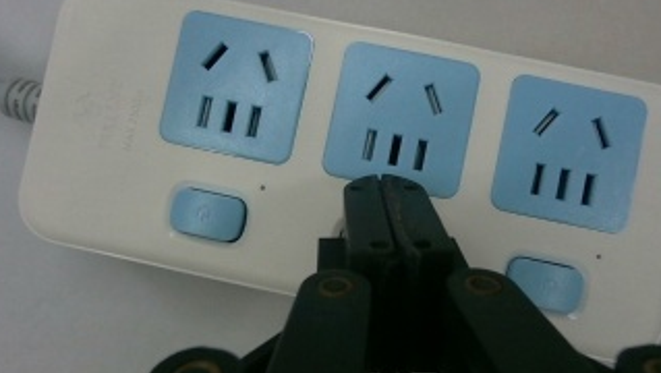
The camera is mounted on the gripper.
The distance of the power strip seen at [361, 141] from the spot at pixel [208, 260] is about two inches.
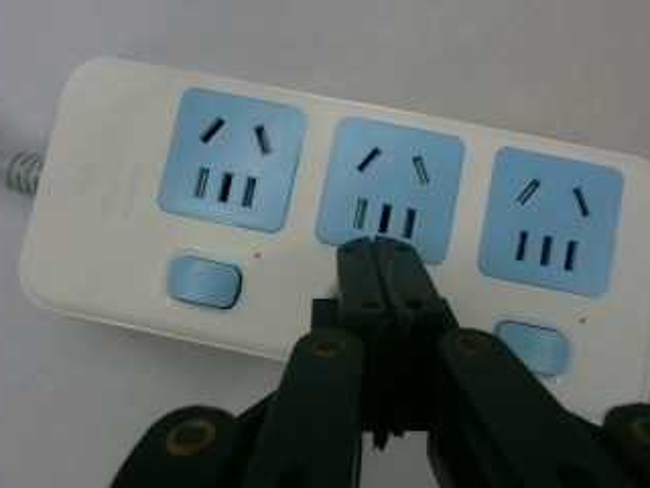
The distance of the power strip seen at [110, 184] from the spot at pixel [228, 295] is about two inches.
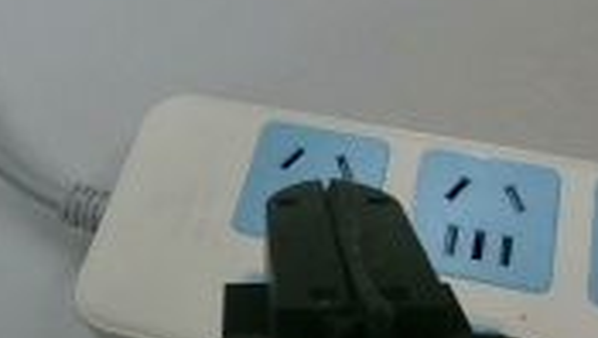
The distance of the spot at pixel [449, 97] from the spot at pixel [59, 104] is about five inches.
